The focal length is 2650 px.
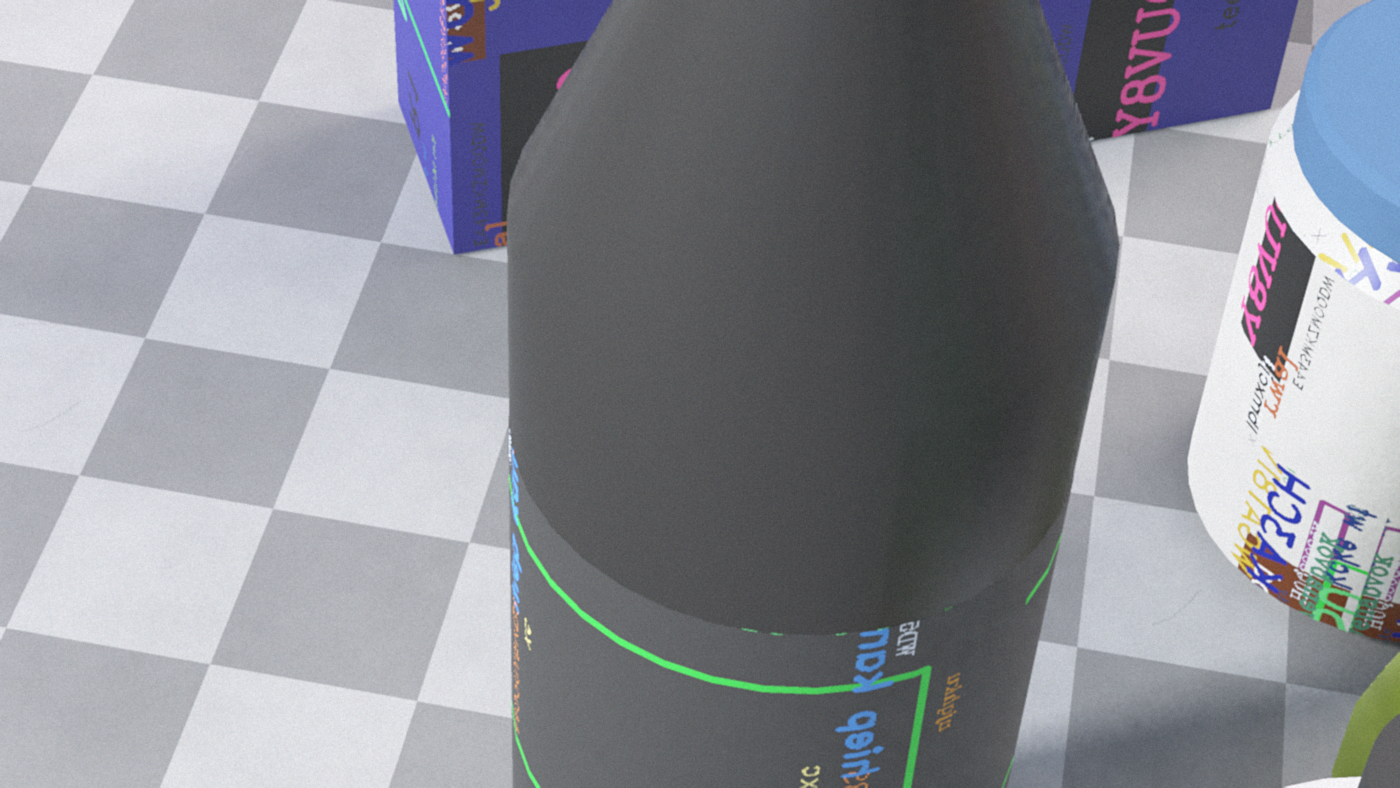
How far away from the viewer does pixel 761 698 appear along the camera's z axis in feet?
1.108

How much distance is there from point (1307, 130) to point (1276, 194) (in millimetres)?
15

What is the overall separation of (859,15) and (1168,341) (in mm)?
313

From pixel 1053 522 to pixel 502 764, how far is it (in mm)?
182

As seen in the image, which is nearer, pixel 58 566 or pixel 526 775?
pixel 526 775

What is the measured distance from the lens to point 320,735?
49.9 centimetres

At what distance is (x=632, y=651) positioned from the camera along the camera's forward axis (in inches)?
13.40

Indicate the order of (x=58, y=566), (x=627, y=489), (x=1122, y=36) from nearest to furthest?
(x=627, y=489)
(x=58, y=566)
(x=1122, y=36)

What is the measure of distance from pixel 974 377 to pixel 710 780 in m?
0.078

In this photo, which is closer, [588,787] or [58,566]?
[588,787]

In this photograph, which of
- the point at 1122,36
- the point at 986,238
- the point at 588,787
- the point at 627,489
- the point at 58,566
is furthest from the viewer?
the point at 1122,36

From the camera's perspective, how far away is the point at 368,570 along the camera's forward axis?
1.732 ft

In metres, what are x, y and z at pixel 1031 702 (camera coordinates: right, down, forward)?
(0.064, 0.060, 0.512)

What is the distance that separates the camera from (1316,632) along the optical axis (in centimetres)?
52.7

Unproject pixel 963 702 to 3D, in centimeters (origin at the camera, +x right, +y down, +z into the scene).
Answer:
(3.5, 4.1, 35.1)

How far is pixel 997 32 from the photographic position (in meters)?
0.293

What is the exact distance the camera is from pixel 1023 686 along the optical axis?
1.215 feet

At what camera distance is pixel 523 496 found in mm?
347

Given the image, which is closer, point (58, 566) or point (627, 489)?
point (627, 489)

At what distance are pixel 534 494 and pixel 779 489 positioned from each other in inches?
1.74

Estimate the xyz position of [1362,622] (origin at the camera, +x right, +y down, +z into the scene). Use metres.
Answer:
(0.129, 0.045, 0.517)

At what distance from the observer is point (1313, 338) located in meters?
0.482

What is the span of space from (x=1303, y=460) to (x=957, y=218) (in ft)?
0.730
